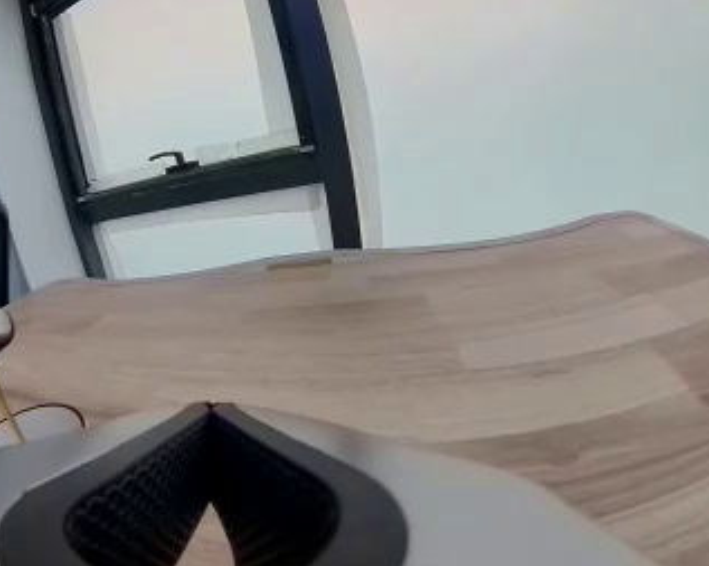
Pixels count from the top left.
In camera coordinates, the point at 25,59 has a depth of 57.7 centimetres.
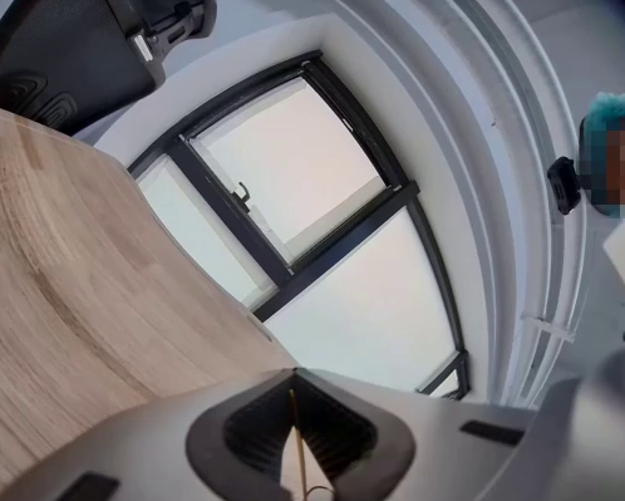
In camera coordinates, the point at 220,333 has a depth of 31.2 centimetres.
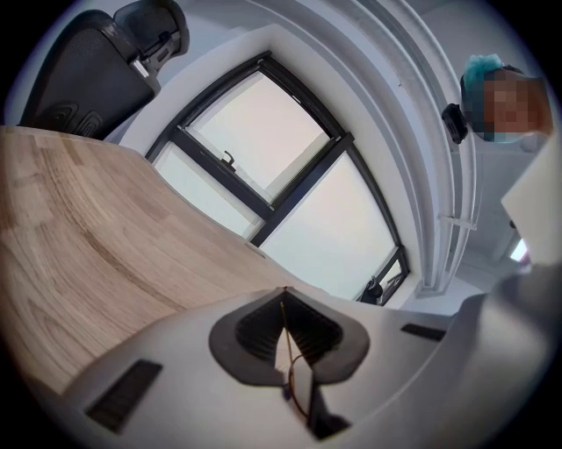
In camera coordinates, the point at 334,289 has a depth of 132.0 centimetres.
